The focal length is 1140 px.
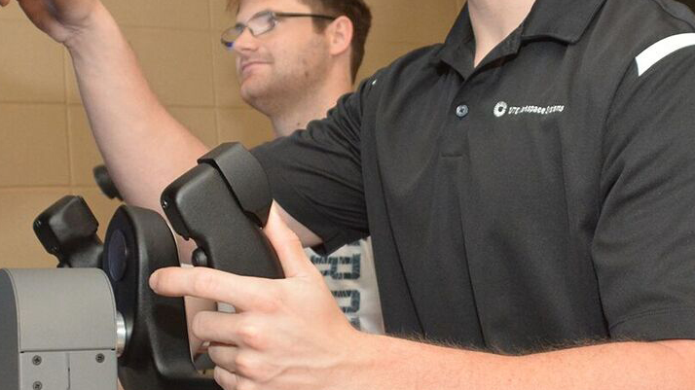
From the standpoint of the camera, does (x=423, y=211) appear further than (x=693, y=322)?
Yes

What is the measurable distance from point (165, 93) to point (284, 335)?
8.95 feet

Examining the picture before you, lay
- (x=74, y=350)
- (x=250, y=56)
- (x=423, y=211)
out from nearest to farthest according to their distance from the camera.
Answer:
(x=74, y=350) → (x=423, y=211) → (x=250, y=56)

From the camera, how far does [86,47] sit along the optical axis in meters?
1.45

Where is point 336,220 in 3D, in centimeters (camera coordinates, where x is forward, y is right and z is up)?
(152, -1, -3)

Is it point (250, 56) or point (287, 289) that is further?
point (250, 56)

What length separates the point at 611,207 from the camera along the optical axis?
3.57 feet

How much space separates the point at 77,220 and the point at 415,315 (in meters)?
0.53

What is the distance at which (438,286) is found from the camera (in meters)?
1.31

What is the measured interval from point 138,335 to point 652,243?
0.46 metres

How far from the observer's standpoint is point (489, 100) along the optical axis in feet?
4.33

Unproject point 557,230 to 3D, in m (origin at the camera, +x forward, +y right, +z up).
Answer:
(1.19, 0.22, -0.04)

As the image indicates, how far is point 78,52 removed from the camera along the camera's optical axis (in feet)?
4.78

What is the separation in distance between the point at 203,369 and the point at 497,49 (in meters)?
0.61

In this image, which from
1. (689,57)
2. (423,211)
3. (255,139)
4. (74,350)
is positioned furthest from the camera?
(255,139)

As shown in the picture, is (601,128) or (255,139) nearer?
(601,128)

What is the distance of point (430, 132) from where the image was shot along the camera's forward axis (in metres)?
1.38

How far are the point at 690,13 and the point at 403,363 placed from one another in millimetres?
567

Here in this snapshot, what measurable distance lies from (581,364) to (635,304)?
0.10 m

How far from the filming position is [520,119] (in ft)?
4.11

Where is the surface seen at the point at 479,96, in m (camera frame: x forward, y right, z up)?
(1.34, 0.16, 0.12)

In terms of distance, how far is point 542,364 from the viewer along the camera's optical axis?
37.6 inches

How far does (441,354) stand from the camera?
931mm
